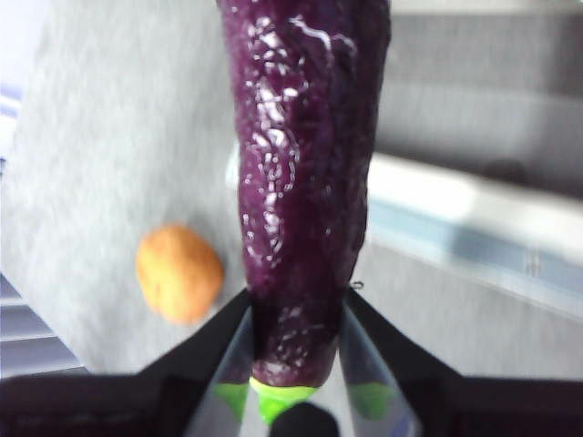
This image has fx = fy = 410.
In this photo, does the point at (484, 256) lie less than 500 millimeters from the point the shot was taken from?
Answer:
Yes.
Check if the point at (283, 188) is closer to camera than the point at (565, 340).
Answer:
Yes.
Which would the camera see as farther away: the point at (25, 54) or the point at (146, 218)? Tell me briefly.
Answer:
The point at (25, 54) is deeper.
